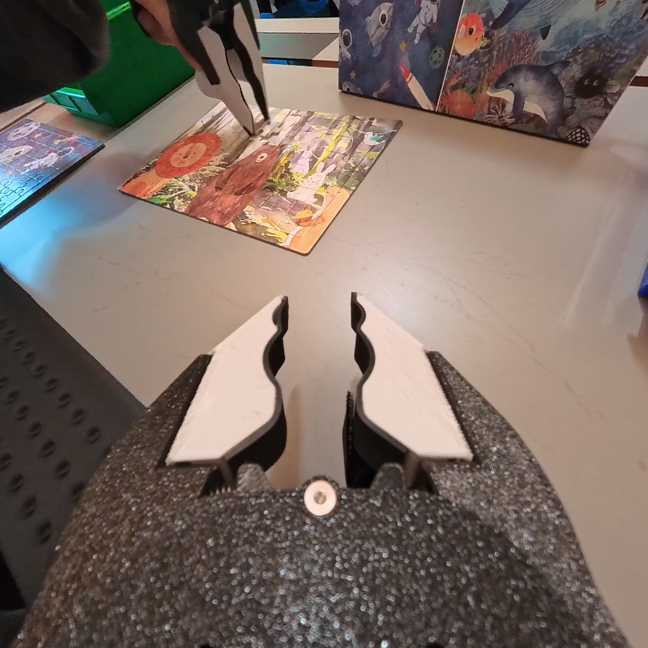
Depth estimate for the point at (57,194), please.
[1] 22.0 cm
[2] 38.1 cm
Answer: 2
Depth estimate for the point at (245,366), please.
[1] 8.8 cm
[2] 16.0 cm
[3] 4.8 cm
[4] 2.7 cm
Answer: 1
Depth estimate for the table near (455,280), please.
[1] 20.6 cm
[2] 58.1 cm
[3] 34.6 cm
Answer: 1
